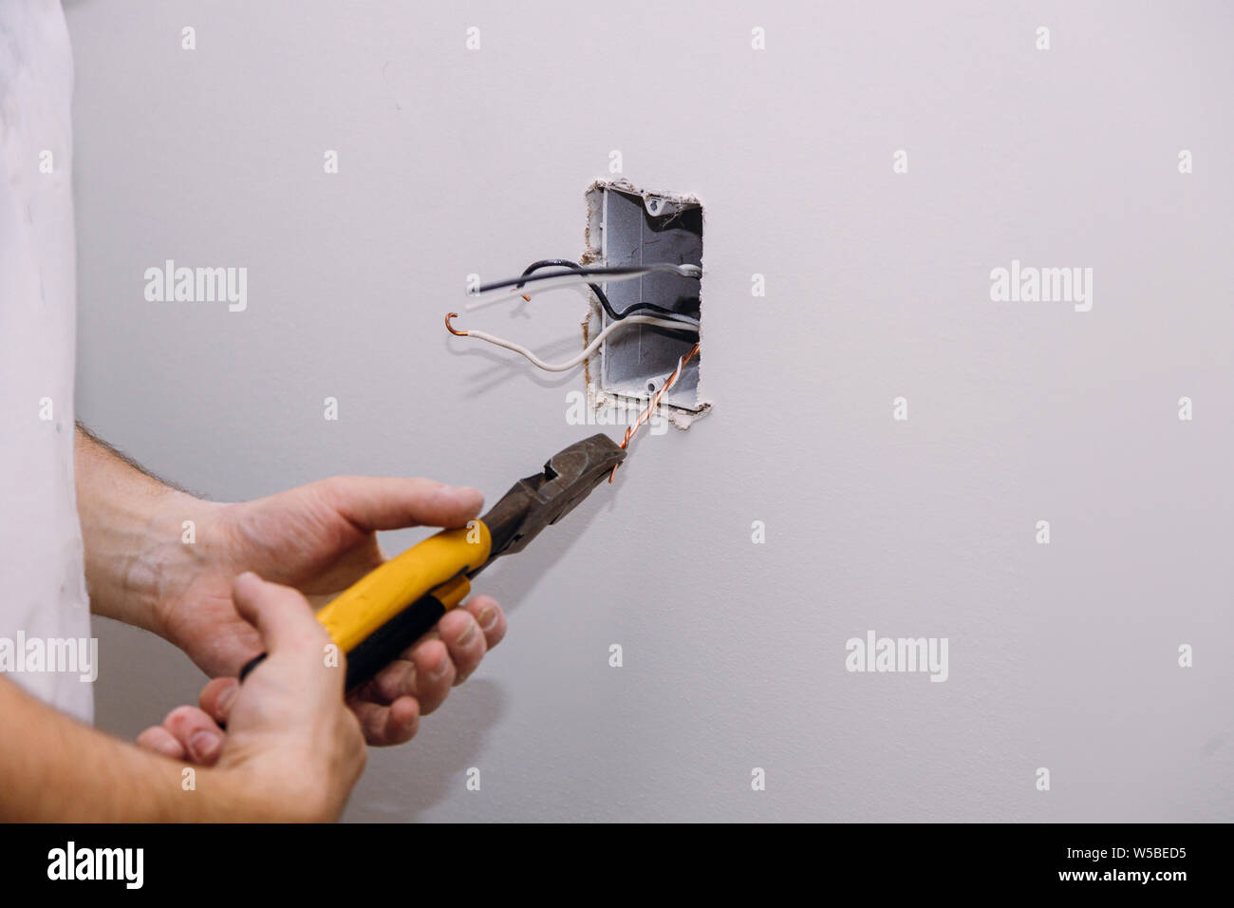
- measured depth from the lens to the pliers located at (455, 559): 397 mm
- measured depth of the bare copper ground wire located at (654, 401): 469 mm
